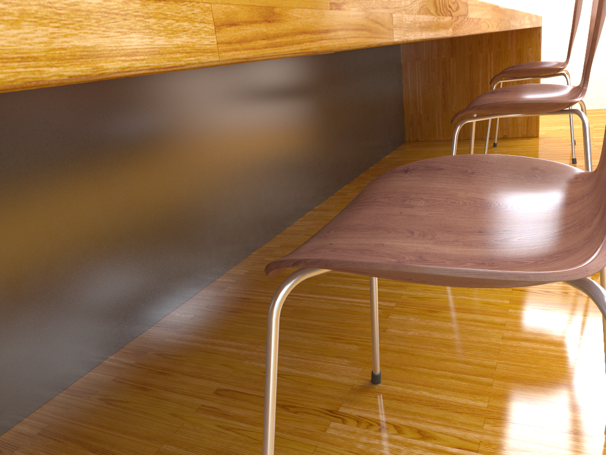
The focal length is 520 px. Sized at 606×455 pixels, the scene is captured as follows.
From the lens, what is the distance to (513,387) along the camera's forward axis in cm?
87

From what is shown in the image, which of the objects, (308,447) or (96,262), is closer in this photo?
(308,447)

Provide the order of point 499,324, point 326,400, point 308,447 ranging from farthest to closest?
point 499,324 > point 326,400 > point 308,447

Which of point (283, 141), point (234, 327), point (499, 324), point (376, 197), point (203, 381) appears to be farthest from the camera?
point (283, 141)

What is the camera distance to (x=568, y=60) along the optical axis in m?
2.18

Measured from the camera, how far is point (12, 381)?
92 cm

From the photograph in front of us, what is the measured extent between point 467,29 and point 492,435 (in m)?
0.58

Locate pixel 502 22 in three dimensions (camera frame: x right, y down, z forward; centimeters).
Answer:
(41, -42, 107)

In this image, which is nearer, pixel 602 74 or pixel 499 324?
pixel 499 324

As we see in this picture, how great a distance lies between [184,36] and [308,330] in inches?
38.7

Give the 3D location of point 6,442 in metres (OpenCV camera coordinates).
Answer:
(-0.50, 0.36, 0.88)

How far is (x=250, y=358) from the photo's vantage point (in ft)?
3.42

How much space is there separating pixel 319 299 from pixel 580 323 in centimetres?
56

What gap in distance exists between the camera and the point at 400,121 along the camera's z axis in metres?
3.01

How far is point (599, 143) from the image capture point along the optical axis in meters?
2.50

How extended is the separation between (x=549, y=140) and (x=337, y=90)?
1.25 metres

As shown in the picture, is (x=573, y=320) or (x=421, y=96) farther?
(x=421, y=96)

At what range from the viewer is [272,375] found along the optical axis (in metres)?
0.52

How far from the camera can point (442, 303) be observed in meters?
1.17

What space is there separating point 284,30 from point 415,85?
291cm

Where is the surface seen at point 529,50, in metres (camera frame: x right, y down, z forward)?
(1.16, -0.91, 2.69)

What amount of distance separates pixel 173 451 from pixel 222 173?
2.66 ft

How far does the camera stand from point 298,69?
1848 millimetres
